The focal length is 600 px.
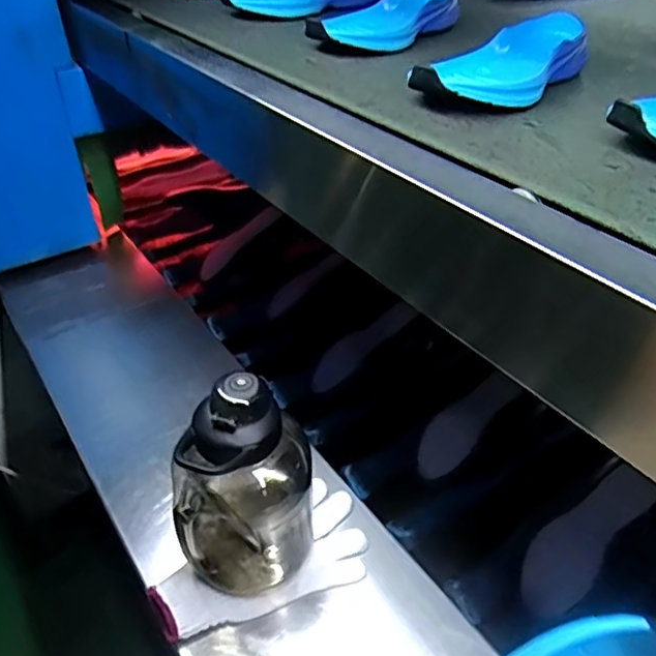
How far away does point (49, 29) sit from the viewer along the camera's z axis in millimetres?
1011

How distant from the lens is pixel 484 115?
0.50 meters

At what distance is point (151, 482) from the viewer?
696mm

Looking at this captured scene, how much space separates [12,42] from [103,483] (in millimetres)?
772

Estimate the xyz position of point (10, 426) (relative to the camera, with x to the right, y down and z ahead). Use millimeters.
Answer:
(-582, 181, 1120)

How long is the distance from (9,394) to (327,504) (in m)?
0.70

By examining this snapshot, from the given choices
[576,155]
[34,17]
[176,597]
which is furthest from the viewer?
[34,17]

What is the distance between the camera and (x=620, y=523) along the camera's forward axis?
648mm

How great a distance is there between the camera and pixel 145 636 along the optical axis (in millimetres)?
1406

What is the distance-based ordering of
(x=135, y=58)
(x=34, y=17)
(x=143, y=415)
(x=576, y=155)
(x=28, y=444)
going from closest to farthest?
(x=576, y=155), (x=135, y=58), (x=143, y=415), (x=34, y=17), (x=28, y=444)

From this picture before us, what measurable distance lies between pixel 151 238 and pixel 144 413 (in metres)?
0.52

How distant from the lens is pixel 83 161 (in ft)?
3.33

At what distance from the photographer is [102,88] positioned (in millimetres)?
858

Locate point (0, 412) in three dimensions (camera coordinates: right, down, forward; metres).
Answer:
(-0.567, 0.146, 1.055)

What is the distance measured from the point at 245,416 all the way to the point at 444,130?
11.11 inches

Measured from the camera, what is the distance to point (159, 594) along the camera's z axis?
57.2 centimetres

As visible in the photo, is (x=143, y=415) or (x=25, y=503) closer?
(x=143, y=415)

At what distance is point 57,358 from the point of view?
843 millimetres

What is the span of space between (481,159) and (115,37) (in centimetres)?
51.9

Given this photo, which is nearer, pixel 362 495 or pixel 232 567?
pixel 232 567

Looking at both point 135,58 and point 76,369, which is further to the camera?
point 76,369

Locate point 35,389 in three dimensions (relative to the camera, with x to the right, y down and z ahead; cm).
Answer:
(-52.5, 11.0, 109.3)

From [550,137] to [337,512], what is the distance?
43.4cm
